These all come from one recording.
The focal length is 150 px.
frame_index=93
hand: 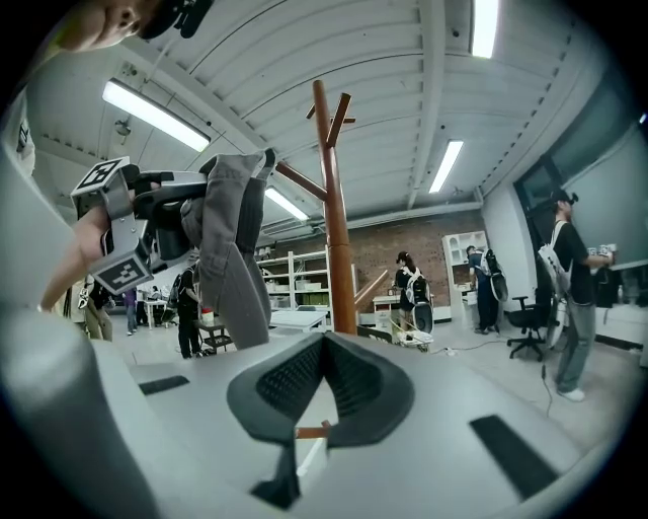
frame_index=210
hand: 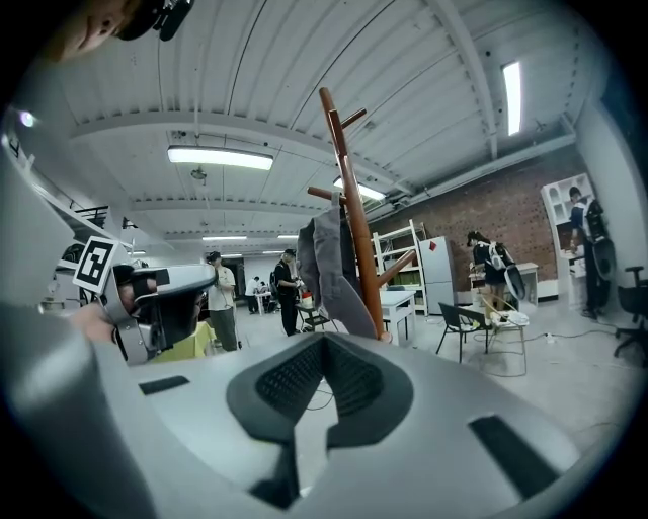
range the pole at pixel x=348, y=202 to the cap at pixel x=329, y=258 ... 0.12 m
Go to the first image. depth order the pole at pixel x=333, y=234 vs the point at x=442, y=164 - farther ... the point at x=442, y=164
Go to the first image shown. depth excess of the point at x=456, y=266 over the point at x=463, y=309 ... 0.34 m
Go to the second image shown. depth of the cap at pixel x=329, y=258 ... 0.21 m
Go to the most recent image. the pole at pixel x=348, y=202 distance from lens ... 0.26 m
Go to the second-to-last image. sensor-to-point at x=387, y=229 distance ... 3.14 m
